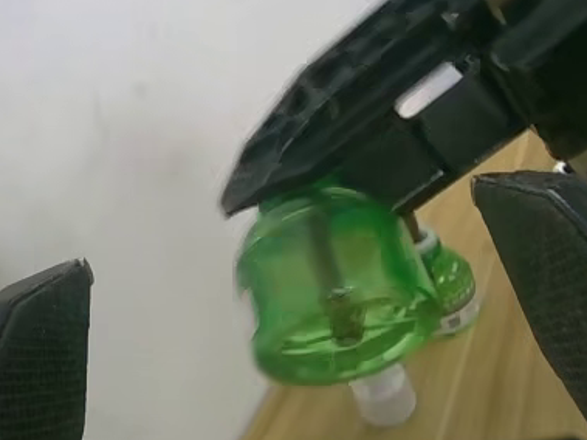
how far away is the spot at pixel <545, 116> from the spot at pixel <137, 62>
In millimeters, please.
258 millimeters
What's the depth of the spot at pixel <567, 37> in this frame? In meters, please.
0.12 meters
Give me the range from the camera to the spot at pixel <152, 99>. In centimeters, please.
35 centimeters
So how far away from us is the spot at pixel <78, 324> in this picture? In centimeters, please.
9 centimeters
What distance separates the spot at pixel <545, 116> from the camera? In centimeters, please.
13 centimeters
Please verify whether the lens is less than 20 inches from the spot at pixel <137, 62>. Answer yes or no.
Yes
